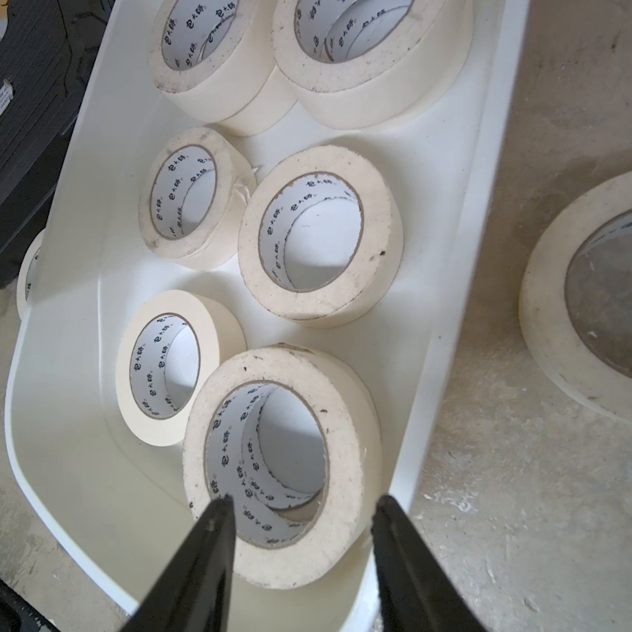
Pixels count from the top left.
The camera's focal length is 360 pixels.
In a horizontally flipped copy of this image, which side of the cream-beige masking tape roll @ (288, 551) would the art tape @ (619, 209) be on, left or right?
left
A puck slides from the art tape horizontally toward the right border of the image. Will it go over the image's central vertical line?
no
